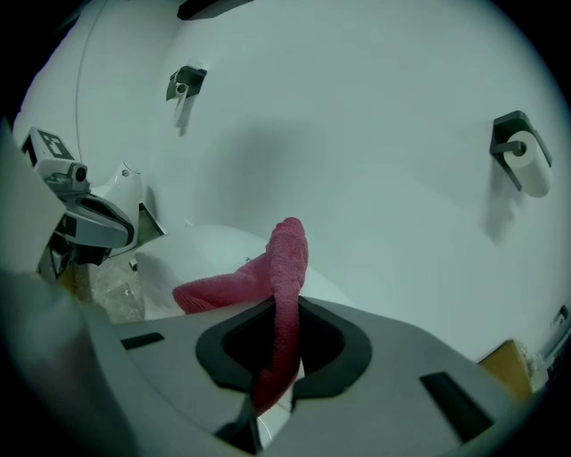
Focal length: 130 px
Which of these is closer to the viewer: point (326, 120) or point (391, 131)? -> point (391, 131)
If you stretched a string from point (326, 120) straight to point (176, 225), how long would it be? -> 93.2cm
Which is closer to the camera if you compare point (402, 265) and point (387, 314)? -> point (402, 265)
Point (176, 225) vs point (377, 225): is the first one farther from the camera? True or false? -> true
please estimate depth for point (386, 277) -> 28.0cm
For the log: distance between point (387, 314) and point (377, 225)? -> 27.6cm
